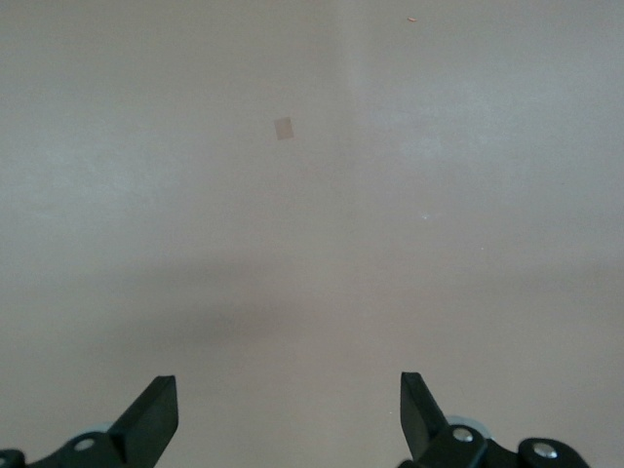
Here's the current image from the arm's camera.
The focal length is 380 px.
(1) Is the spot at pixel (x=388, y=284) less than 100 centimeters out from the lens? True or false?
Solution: True.
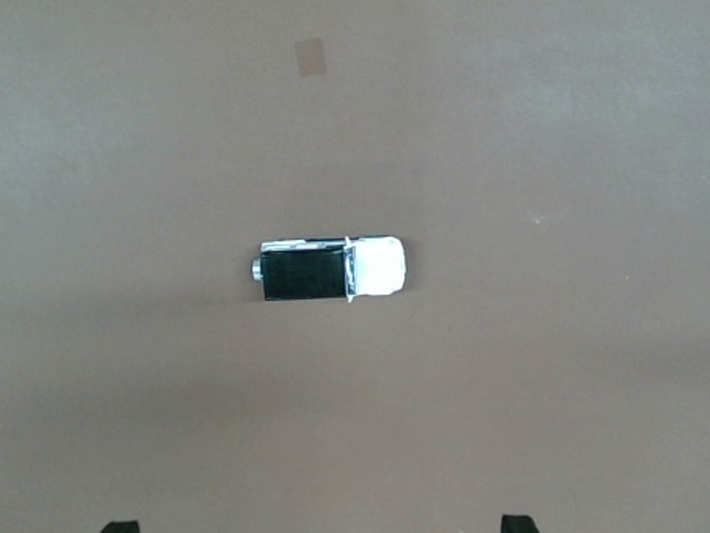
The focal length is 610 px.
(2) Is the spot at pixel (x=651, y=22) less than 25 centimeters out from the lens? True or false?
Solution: False.
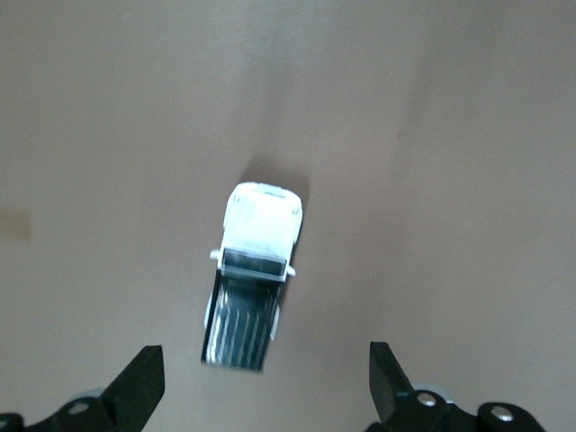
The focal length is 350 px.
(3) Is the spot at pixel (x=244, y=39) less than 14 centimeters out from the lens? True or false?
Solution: False.
